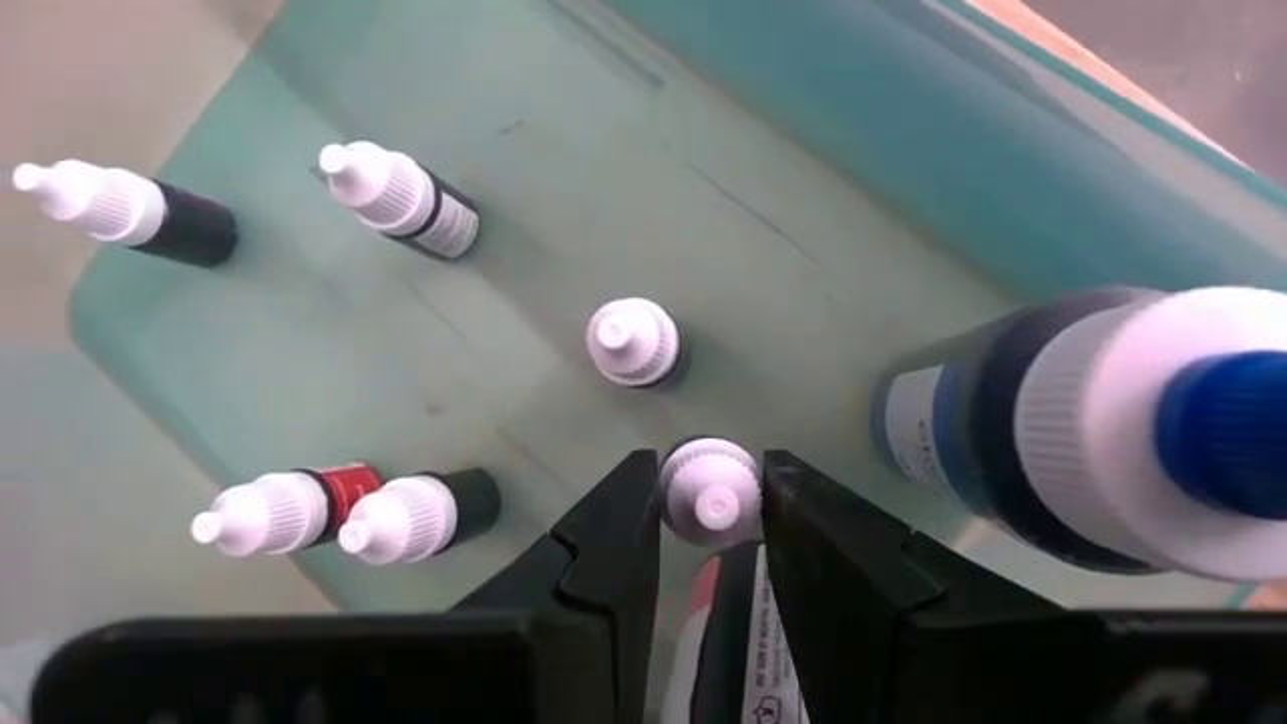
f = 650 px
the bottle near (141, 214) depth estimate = 15cm
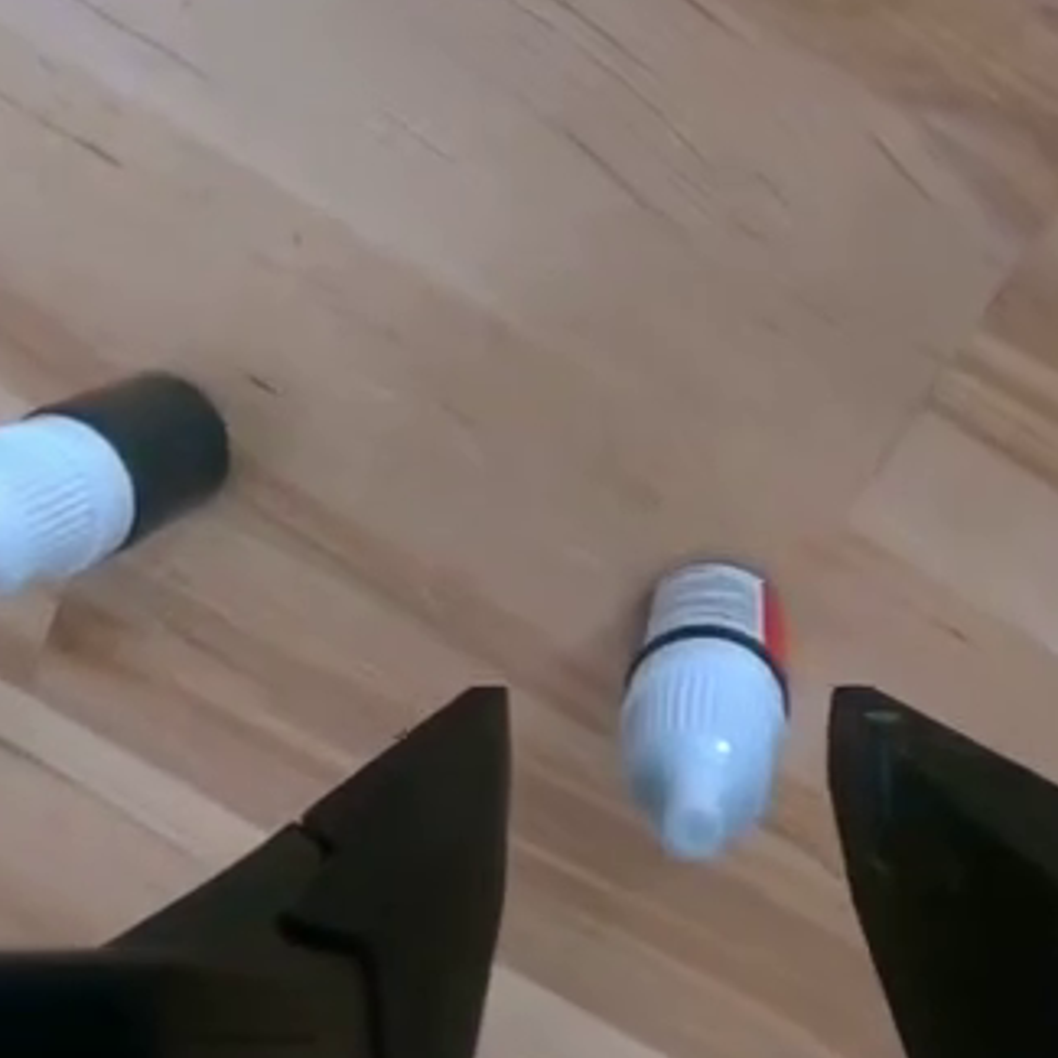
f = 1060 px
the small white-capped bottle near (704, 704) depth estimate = 11cm
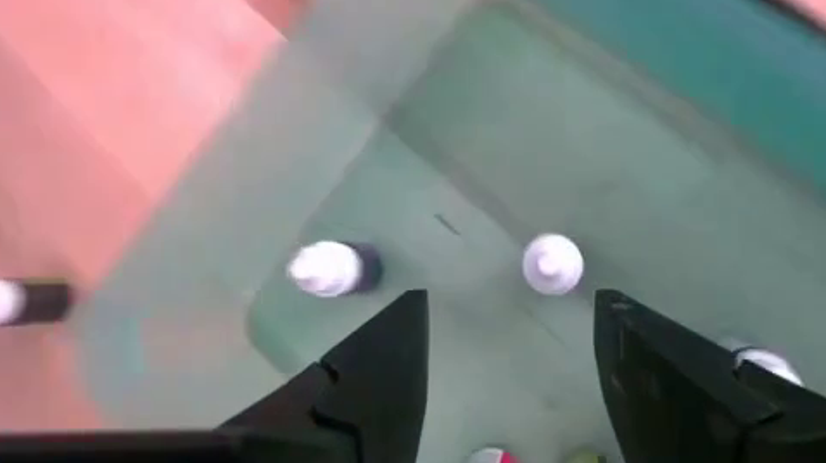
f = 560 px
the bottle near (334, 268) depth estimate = 17cm
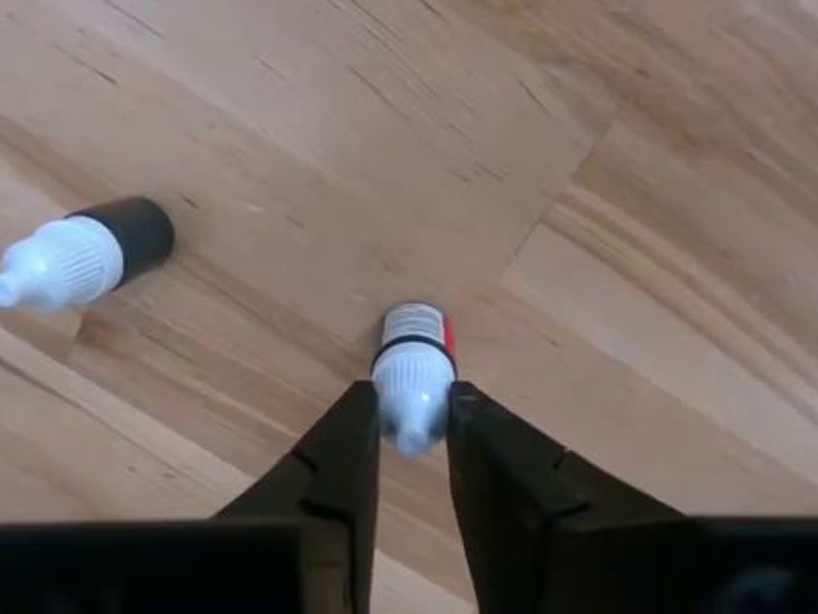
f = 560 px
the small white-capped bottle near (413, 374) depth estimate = 11cm
